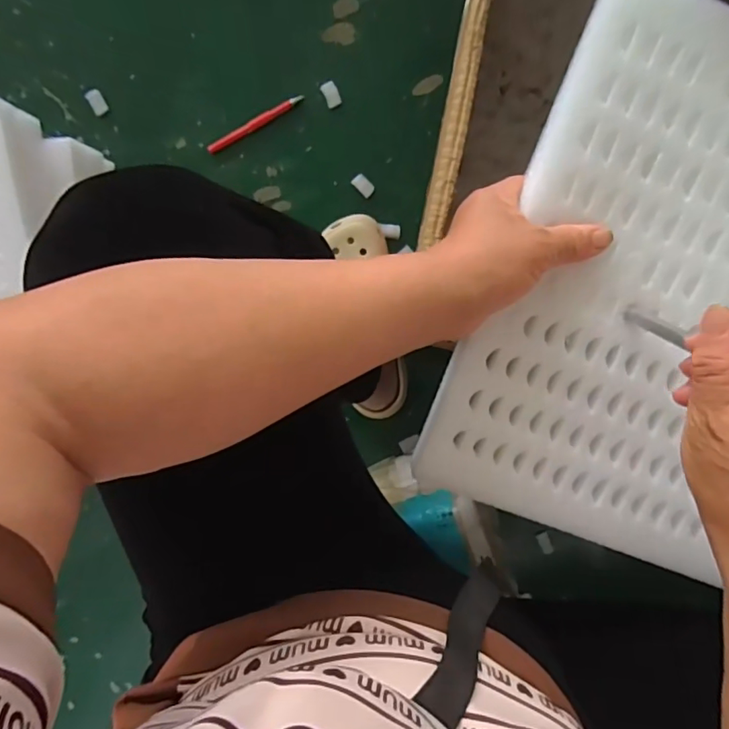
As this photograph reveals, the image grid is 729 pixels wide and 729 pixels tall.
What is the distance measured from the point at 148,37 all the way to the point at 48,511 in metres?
0.69

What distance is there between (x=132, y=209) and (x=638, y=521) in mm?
399

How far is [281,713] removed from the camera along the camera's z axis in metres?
0.20

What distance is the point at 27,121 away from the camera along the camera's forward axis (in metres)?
0.57

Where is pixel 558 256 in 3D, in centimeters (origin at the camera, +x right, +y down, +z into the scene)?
(11.6, -6.4, 30.9)

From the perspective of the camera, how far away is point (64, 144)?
60.3 cm

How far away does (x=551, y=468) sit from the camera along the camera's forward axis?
14.30 inches

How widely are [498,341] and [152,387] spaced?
0.22 m

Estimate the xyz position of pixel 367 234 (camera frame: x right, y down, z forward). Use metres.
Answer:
(0.005, -0.159, 0.641)

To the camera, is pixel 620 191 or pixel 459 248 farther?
pixel 620 191

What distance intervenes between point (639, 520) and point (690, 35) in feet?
1.03

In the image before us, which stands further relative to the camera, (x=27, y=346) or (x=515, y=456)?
(x=515, y=456)

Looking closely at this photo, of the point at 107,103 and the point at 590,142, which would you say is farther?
the point at 107,103

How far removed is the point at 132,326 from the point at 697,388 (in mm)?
255

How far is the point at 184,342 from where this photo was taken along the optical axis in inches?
8.59

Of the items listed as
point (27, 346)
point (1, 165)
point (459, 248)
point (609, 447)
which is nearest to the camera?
point (27, 346)

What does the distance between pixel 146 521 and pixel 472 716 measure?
246 mm

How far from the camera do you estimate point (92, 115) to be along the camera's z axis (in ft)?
2.26

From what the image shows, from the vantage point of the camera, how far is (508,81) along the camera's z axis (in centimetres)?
59.9

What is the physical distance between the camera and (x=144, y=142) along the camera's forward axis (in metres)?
0.69

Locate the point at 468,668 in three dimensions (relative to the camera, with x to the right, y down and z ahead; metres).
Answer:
(0.057, 0.165, 0.288)

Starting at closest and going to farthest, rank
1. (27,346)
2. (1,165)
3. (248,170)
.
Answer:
(27,346), (1,165), (248,170)

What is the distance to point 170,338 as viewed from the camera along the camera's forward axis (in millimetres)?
215
